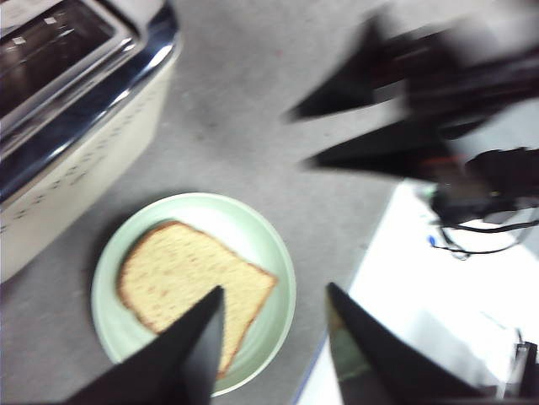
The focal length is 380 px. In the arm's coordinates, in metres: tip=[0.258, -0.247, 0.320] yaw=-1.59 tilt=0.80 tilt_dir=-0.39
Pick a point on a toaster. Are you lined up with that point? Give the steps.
Toaster: pixel (66, 168)
Spot straight below the gripper: (174, 337)
Gap right in the picture ~ -0.093 m
Gap up in the picture ~ 0.092 m
Picture right, in the arm's axes = (cos(yaw), sin(yaw)) = (cos(-1.59), sin(-1.59)) = (-0.019, -1.000)
Picture up, in the arm's axes = (-sin(yaw), cos(yaw)) = (1.000, -0.019)
Move = gap right * picture right + gap up * picture up = -0.093 * (-0.019, -1.000) + 0.092 * (1.000, -0.019) = (0.094, 0.091) m
New position = tip + move = (0.258, -0.247) + (0.094, 0.091) = (0.352, -0.156) m
Distance to move = sqrt(0.094**2 + 0.091**2) = 0.131 m
Lined up (within 0.02 m)? 0.131 >= 0.02, so no
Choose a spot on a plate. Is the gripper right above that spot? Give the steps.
Plate: pixel (253, 228)
Spot straight below the gripper: (174, 337)
Gap right in the picture ~ 0.079 m
Gap up in the picture ~ 0.122 m
Picture right, in the arm's axes = (cos(yaw), sin(yaw)) = (cos(-1.59), sin(-1.59)) = (-0.019, -1.000)
Picture up, in the arm's axes = (-sin(yaw), cos(yaw)) = (1.000, -0.019)
Move = gap right * picture right + gap up * picture up = 0.079 * (-0.019, -1.000) + 0.122 * (1.000, -0.019) = (0.120, -0.081) m
New position = tip + move = (0.258, -0.247) + (0.120, -0.081) = (0.378, -0.328) m
Distance to move = sqrt(0.120**2 + (-0.081)**2) = 0.145 m
Lined up (within 0.02 m)? 0.145 >= 0.02, so no
